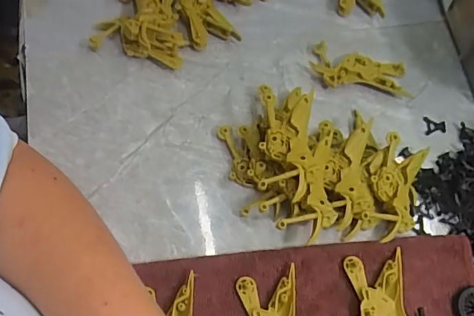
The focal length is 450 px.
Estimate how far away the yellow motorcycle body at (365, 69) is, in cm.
46.4
